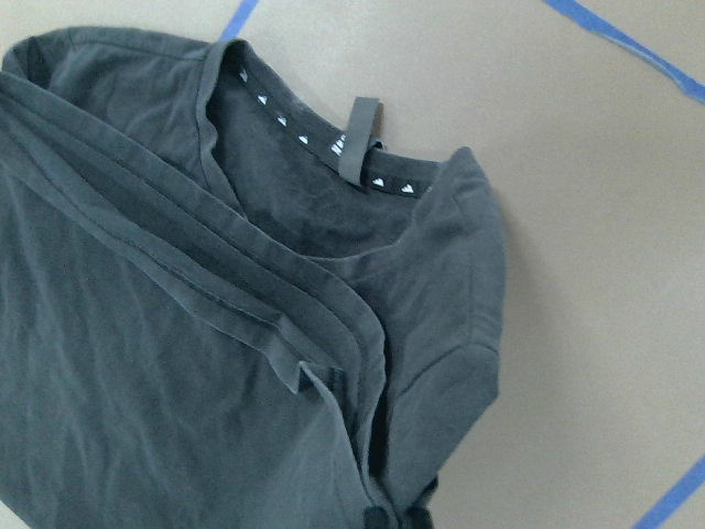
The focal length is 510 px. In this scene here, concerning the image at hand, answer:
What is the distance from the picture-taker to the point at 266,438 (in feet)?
1.105

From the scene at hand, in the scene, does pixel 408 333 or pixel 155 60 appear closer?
pixel 408 333

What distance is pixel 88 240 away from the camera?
36.5 centimetres

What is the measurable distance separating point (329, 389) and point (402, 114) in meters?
0.174

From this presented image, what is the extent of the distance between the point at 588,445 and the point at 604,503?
3.5 cm

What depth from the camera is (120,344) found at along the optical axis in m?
0.363

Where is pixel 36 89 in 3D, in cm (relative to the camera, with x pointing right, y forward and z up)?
(-22.2, 35.5, 12.1)

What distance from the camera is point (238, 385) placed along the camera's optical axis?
1.126ft

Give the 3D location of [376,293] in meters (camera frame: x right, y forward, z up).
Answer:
(0.013, 0.299, -0.018)

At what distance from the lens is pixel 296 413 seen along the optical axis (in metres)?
0.327

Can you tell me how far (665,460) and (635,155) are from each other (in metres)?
0.177

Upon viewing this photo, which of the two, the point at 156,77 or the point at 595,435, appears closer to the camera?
the point at 595,435

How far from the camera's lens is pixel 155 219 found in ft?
1.130

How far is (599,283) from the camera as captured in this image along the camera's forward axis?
299 millimetres

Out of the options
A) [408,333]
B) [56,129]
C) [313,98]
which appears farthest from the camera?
[56,129]

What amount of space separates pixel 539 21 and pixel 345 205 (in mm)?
158

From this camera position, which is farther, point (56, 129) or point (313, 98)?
point (56, 129)

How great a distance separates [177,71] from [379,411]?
25.9 centimetres

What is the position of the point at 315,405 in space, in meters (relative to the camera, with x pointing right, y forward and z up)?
(-0.024, 0.318, -0.089)

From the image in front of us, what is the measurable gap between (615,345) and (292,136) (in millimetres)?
236

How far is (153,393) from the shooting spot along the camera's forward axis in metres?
0.357

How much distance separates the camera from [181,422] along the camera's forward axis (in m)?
0.352

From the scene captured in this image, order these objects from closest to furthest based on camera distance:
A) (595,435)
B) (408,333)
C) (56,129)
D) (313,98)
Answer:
(408,333) < (595,435) < (313,98) < (56,129)
